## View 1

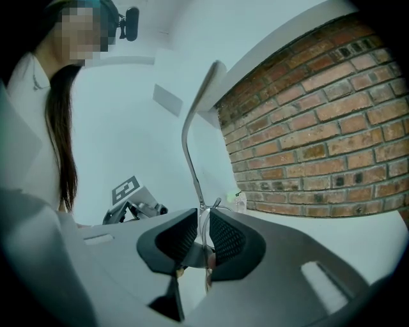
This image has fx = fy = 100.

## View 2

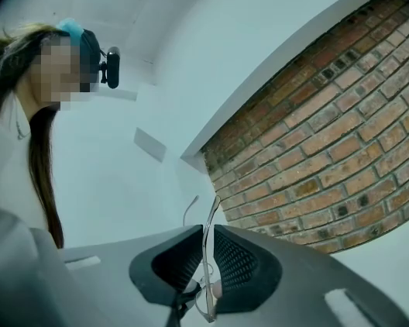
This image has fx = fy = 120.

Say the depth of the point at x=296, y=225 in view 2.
Roughly 32.7 cm.
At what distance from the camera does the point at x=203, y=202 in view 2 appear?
Approximately 61.0 cm.
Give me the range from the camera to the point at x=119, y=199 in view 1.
The camera is 11.1 cm from the point at x=119, y=199 in view 1.
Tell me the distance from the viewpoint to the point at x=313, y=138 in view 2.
Somewhere near 30.2 cm.
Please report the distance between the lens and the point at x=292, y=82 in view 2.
Depth: 33.8 cm.
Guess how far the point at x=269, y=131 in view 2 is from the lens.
Around 42.9 cm.
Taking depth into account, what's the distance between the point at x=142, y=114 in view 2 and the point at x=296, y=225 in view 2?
Around 109.2 cm, point to point.
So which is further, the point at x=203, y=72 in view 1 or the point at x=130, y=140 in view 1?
The point at x=130, y=140 in view 1 is more distant.
